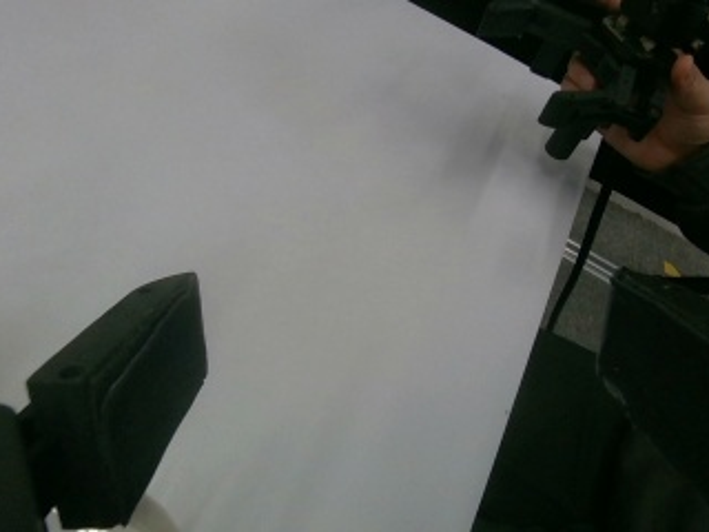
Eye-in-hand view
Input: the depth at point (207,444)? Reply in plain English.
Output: The estimated depth of point (207,444) from the camera is 0.235 metres.
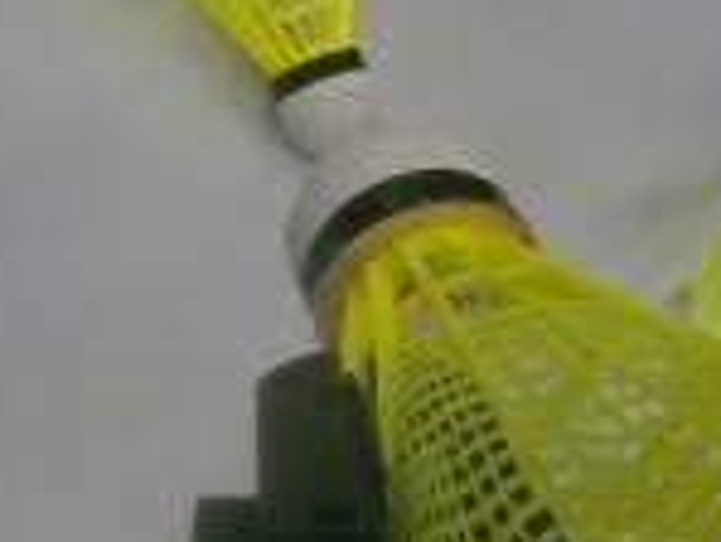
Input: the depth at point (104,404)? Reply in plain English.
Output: The estimated depth of point (104,404) from the camera is 0.232 metres.
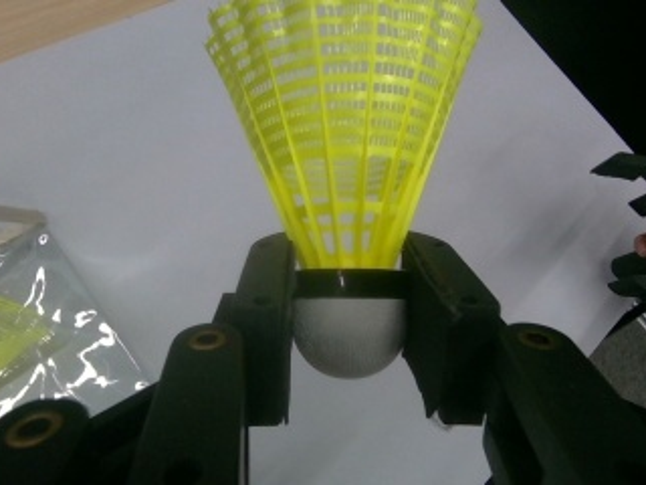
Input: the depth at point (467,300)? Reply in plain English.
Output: The estimated depth of point (467,300) from the camera is 0.079 metres.
